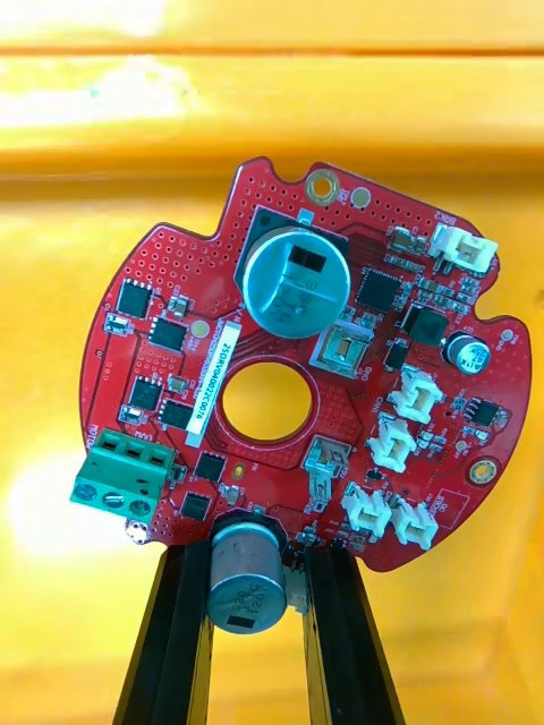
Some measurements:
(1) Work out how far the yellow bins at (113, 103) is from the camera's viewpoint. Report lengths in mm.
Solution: 79 mm.
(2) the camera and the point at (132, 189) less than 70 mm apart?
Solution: No.
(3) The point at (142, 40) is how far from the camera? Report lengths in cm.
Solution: 7.5 cm.
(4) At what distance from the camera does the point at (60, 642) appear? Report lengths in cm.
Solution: 21.2 cm.
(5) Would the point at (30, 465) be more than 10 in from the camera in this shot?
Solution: No.
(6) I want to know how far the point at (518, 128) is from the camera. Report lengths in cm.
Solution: 8.6 cm.
